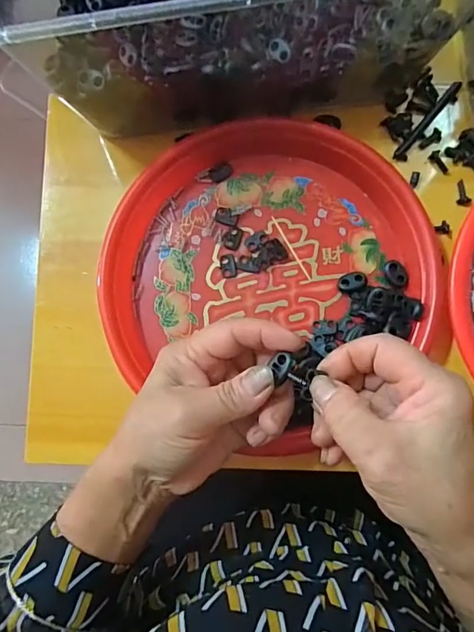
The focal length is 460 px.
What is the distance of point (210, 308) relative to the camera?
1.147 ft

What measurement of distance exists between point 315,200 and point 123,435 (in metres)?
0.22

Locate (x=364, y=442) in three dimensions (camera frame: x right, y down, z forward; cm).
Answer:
(5.9, 5.9, 21.3)

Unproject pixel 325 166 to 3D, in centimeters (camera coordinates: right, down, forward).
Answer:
(6.9, -11.6, 35.8)

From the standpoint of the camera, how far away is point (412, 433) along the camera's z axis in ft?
0.70

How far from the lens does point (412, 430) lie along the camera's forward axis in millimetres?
215

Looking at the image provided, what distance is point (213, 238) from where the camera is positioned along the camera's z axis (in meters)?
0.35

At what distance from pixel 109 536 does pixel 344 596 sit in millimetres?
137

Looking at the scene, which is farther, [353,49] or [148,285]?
[148,285]

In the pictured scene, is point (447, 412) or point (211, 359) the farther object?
point (211, 359)

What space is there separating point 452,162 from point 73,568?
382 mm

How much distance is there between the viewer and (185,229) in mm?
357

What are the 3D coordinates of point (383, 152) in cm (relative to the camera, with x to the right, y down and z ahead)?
(11.4, -12.7, 35.6)

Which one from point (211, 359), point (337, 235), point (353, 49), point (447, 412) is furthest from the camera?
point (337, 235)

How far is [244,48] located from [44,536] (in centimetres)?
34.3

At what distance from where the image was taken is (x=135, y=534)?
28.0cm

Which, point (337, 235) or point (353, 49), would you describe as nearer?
point (353, 49)

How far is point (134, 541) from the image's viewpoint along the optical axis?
283 millimetres

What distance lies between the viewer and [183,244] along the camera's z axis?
14.03 inches

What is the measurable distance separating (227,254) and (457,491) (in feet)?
0.72

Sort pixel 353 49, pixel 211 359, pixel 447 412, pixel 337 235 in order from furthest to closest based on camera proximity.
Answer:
pixel 337 235 → pixel 353 49 → pixel 211 359 → pixel 447 412

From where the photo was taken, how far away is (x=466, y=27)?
35.4 centimetres

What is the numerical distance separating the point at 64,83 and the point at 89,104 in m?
0.02
